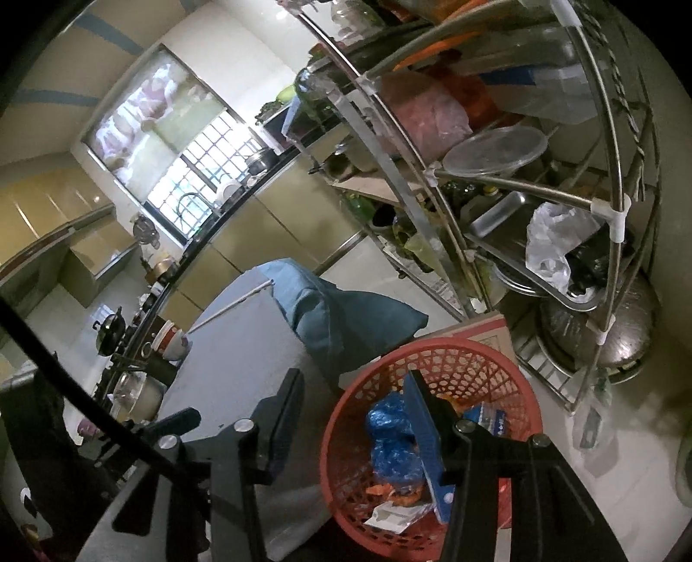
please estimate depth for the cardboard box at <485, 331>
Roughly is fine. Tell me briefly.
That's 40 cm.
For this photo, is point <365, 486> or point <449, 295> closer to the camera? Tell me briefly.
The closer one is point <365, 486>.
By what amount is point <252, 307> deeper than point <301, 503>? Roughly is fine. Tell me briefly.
Depth difference is 31 cm.
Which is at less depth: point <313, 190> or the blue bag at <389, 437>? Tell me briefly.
It's the blue bag at <389, 437>.
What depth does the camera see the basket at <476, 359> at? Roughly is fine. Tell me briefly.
Looks like 26 cm.
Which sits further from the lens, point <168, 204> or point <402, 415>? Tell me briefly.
Point <168, 204>, I'd say.
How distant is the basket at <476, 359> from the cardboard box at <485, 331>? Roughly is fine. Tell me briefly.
About 16 cm.
